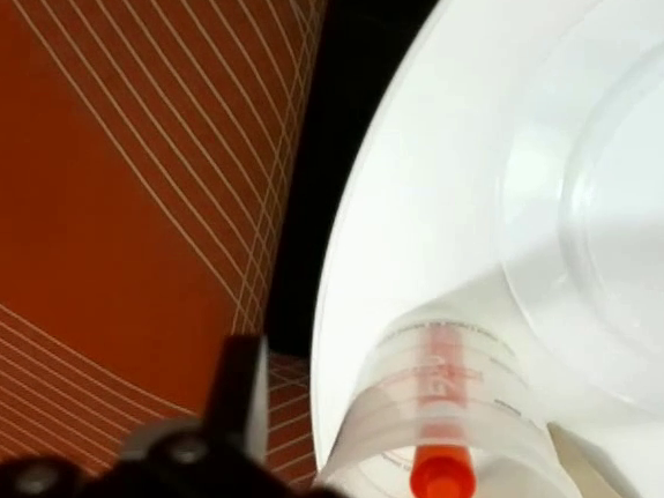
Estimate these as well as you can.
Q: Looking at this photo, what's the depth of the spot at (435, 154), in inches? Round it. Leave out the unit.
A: 13
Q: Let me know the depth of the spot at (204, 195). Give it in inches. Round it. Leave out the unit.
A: 25
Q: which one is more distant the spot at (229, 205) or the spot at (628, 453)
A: spot at (229, 205)
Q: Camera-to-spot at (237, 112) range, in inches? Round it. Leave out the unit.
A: 25
